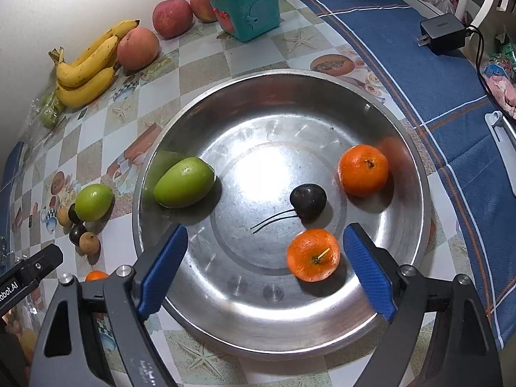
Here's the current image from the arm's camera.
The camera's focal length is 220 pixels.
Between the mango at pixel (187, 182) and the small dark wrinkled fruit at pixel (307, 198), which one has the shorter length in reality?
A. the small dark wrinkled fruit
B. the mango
A
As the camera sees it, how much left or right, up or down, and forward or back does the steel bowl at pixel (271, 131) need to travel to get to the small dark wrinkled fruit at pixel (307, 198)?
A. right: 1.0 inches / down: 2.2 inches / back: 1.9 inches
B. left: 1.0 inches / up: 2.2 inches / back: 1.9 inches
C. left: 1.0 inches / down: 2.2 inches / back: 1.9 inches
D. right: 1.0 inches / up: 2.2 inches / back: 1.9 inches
A
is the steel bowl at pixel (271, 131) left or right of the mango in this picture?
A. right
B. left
A
